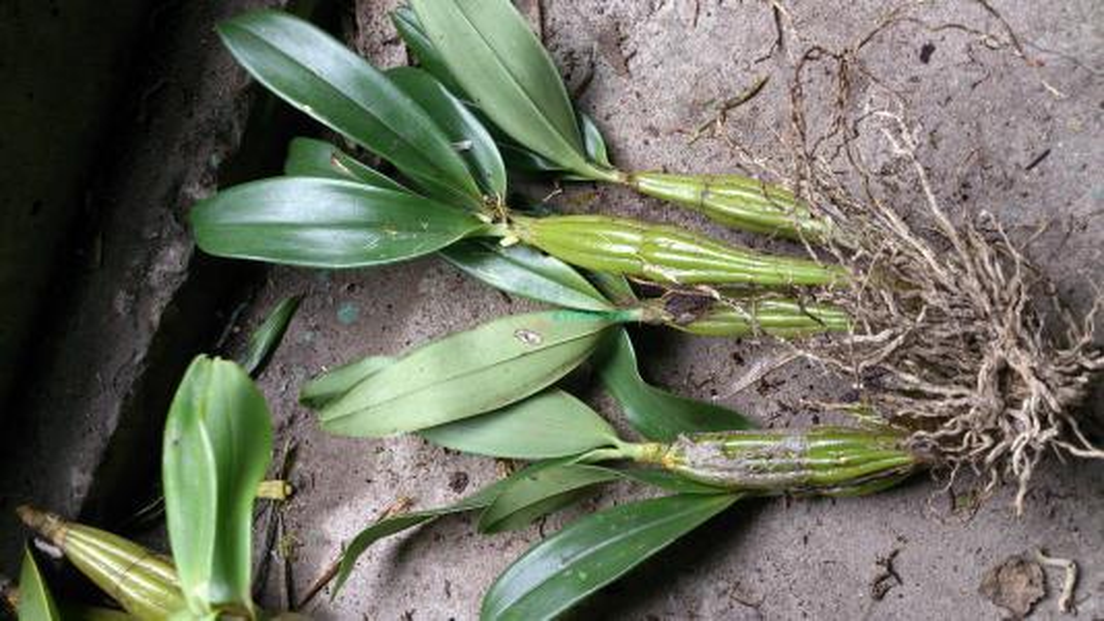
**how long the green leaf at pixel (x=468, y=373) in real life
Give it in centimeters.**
12.5 cm

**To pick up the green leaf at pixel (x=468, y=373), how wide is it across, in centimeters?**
3.4 cm

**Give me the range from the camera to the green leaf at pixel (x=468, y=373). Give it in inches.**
29.4 in

